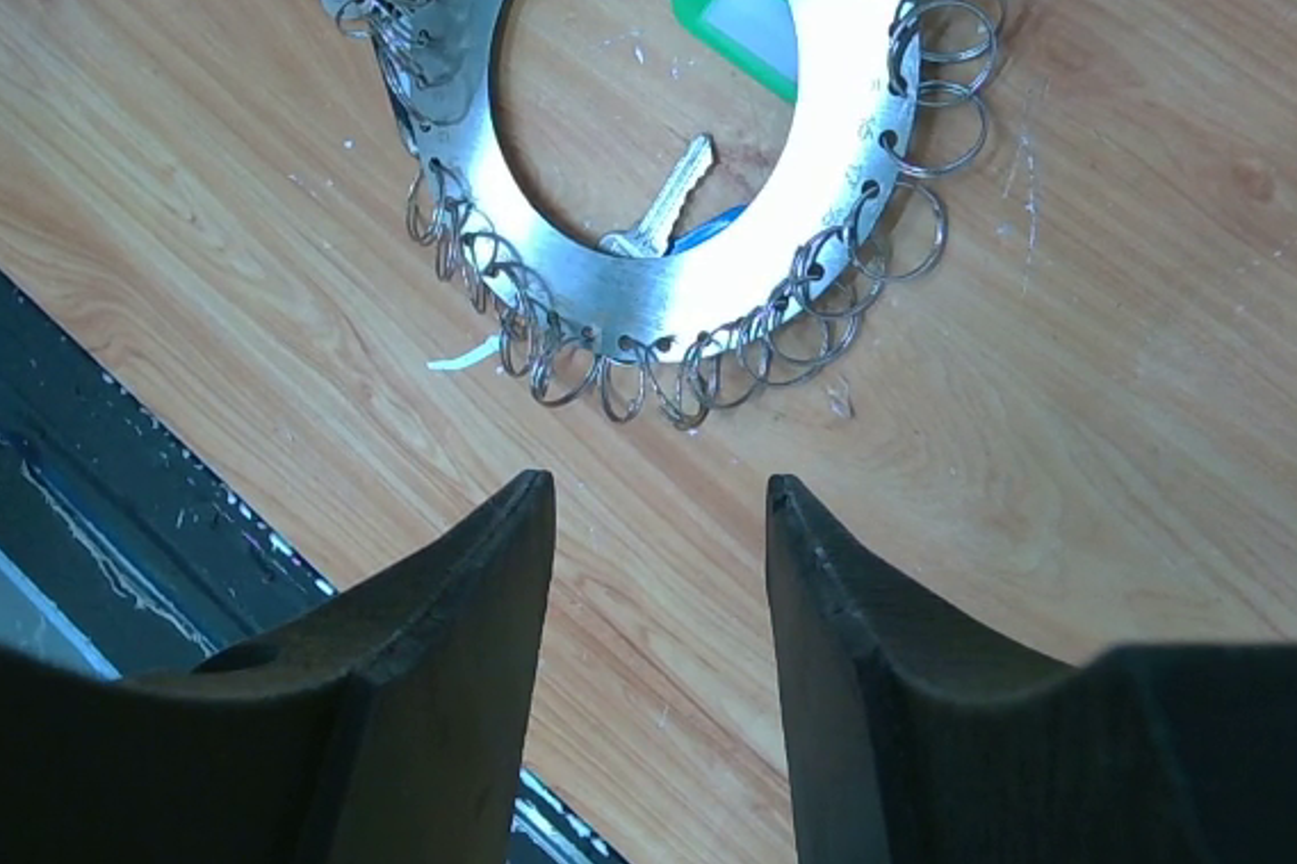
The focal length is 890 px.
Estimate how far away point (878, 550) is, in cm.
22.7
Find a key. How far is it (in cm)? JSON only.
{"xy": [643, 242], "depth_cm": 23.2}
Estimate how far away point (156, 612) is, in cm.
35.1
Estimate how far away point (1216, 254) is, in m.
0.18
